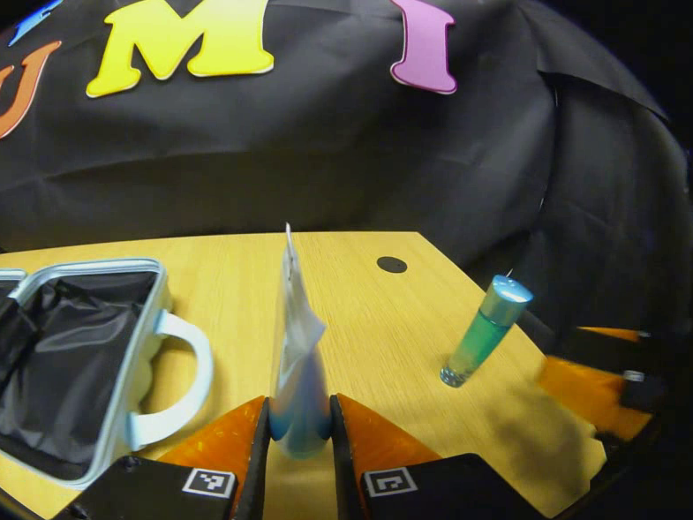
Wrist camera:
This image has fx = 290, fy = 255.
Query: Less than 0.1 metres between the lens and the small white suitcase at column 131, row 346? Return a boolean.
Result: false
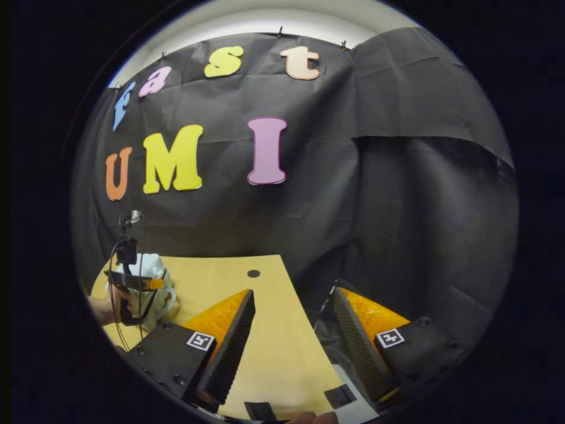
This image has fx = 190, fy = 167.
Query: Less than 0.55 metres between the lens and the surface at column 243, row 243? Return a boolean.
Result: false
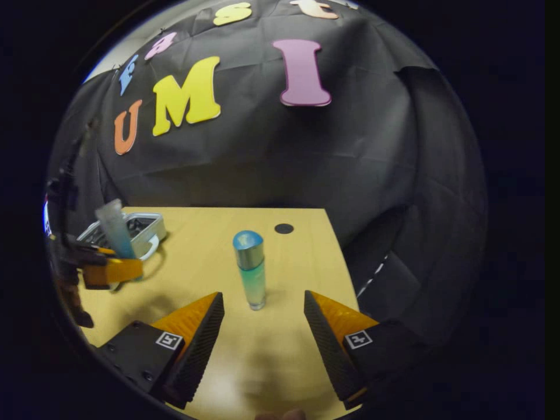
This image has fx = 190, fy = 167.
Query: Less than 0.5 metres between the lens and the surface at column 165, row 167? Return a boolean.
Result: false
